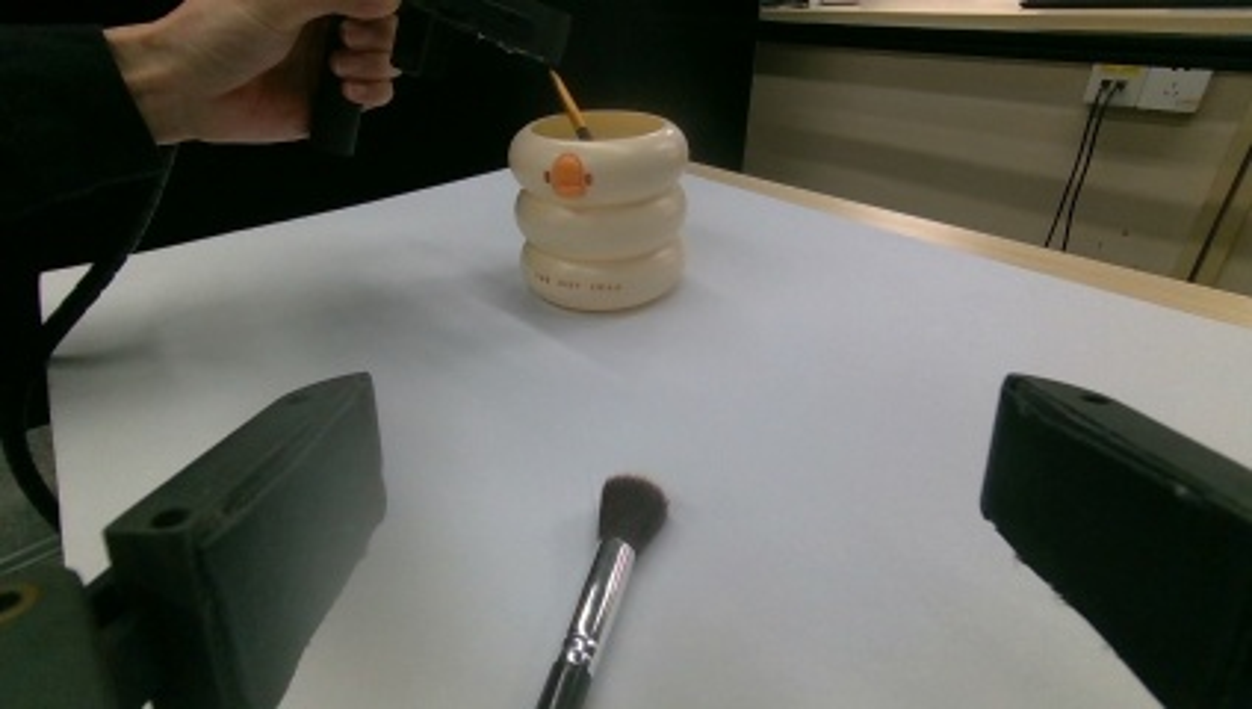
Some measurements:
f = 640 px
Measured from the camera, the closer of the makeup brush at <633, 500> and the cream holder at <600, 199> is the makeup brush.
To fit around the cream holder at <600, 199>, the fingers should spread 10 cm.
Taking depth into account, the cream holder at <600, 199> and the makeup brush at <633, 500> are 17 cm apart.
